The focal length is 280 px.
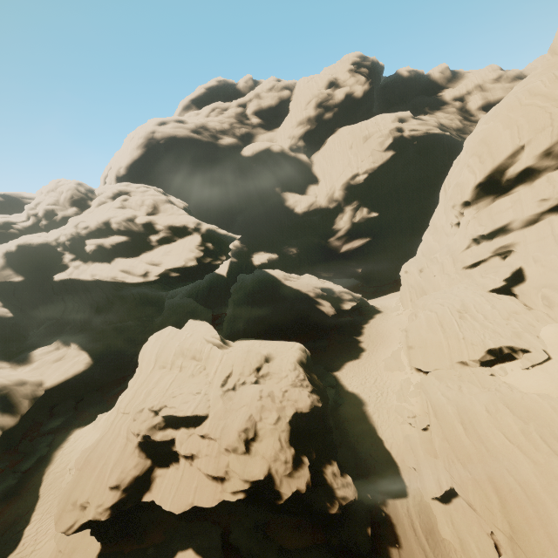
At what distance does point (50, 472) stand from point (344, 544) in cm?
2171

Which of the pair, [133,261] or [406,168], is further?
[406,168]

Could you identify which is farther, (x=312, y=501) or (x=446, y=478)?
(x=446, y=478)

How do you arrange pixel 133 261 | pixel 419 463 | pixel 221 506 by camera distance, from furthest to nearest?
pixel 133 261
pixel 419 463
pixel 221 506

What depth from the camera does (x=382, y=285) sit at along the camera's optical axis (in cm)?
7031

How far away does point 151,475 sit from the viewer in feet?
49.3

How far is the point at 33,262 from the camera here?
36.8 metres

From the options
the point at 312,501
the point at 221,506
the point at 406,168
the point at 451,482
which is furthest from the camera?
the point at 406,168

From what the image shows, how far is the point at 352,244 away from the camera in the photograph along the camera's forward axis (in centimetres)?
6812

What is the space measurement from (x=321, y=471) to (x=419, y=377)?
12749mm

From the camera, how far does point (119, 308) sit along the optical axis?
35.6 meters

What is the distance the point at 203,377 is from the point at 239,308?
23.0 m

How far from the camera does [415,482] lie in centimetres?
1684

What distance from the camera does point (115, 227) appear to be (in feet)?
117

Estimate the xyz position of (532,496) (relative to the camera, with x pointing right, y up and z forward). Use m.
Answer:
(10.99, -9.44, 12.10)

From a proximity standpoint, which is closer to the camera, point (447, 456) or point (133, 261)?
point (447, 456)

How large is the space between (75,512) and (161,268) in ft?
71.9

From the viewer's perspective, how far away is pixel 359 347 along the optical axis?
110 feet

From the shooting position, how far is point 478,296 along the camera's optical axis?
994 inches

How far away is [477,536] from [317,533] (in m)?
8.00

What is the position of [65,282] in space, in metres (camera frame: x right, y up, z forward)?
(-26.74, -0.49, 35.00)

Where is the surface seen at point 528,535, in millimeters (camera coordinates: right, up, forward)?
(10142, -10425, 11328)

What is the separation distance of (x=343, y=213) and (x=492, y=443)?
60.8m
